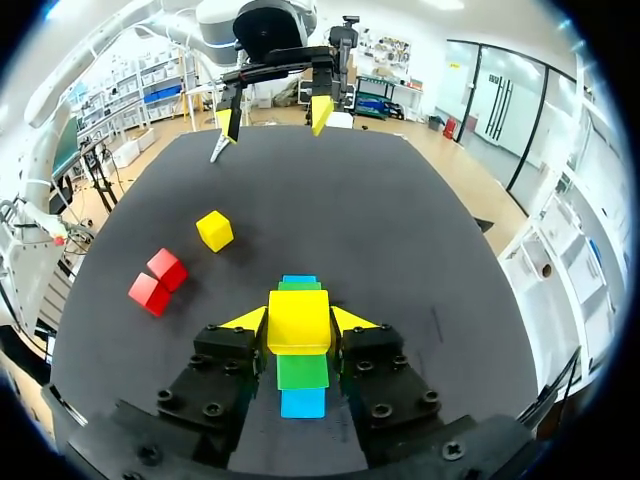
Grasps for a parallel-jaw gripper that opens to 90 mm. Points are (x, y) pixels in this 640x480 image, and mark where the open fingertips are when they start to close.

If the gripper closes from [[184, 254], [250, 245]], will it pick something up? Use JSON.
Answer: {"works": false, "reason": "slips"}

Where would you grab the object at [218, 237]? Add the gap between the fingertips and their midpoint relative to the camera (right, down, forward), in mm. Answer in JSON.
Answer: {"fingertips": [[185, 243], [249, 233]], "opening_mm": 82, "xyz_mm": [-107, 8, 236]}

